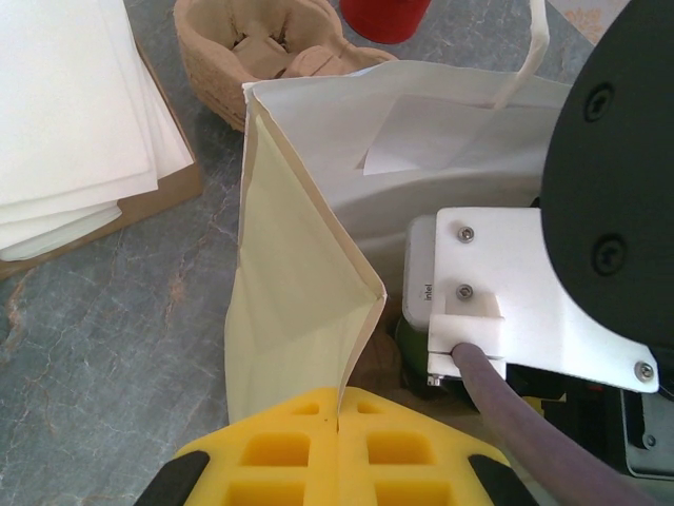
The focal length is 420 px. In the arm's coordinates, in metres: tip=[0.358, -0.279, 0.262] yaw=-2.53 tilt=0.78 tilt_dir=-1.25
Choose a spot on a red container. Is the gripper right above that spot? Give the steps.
Red container: at (387, 21)
Spot straight below the gripper: (257, 387)
Offset right in the image ≈ 0.111 m
Offset up in the image ≈ 0.348 m
Image right, in the arm's axes = (cos(yaw), sin(yaw)) = (cos(-2.53), sin(-2.53)) = (-0.819, -0.574)
Image up, in the arm's axes = (-sin(yaw), cos(yaw)) = (0.574, -0.819)
Move = offset right * image right + offset up * image up = 0.111 * (-0.819, -0.574) + 0.348 * (0.574, -0.819) = (0.109, -0.349) m
Target = tip + move = (0.358, -0.279) + (0.109, -0.349) = (0.467, -0.628) m
Distance to move = sqrt(0.109^2 + (-0.349)^2) = 0.366 m
Lined up (within 0.02 m)? 0.366 >= 0.02, so no
